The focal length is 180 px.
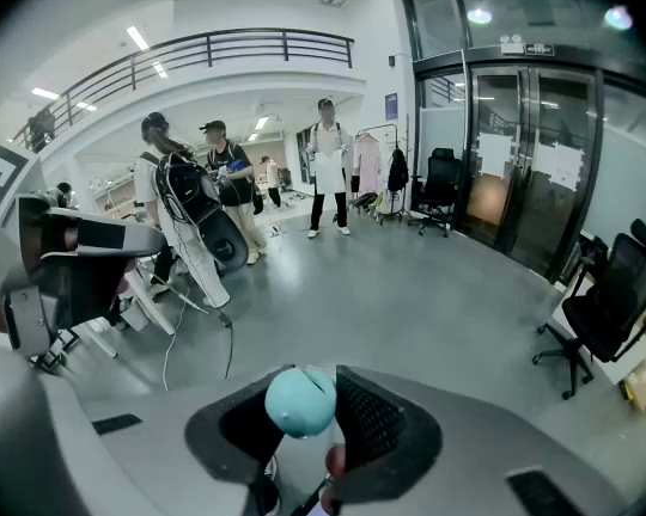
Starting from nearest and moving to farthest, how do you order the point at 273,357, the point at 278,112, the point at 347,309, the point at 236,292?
1. the point at 273,357
2. the point at 347,309
3. the point at 236,292
4. the point at 278,112

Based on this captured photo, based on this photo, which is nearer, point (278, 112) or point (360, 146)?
point (360, 146)

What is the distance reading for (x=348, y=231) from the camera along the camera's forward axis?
2547 millimetres

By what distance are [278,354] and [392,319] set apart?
0.831m

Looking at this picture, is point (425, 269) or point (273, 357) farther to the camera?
point (425, 269)

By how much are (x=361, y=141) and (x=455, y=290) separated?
8.306ft

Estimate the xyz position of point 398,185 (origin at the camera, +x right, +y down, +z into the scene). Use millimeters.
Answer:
(1094, -1065, 2455)

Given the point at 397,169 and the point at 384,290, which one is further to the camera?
the point at 397,169

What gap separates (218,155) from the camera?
1.450 metres

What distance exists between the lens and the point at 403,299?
1371 mm

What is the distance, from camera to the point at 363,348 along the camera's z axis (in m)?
1.033

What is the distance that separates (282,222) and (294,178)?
3.308 meters

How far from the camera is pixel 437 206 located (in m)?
2.319

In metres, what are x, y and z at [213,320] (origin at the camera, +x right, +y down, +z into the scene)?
(-0.921, 0.511, 1.321)

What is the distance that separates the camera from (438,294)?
53.96 inches

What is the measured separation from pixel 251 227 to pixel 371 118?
275.3cm

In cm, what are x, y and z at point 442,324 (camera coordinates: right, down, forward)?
(86.2, 46.3, 111.0)

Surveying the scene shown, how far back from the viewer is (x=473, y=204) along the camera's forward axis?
211.0 centimetres

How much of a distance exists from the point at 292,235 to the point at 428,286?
1922mm

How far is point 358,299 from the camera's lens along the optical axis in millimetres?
1421

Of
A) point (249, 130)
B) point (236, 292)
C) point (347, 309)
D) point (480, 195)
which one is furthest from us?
point (249, 130)

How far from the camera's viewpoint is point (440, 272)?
5.311 feet

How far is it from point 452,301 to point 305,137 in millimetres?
5515
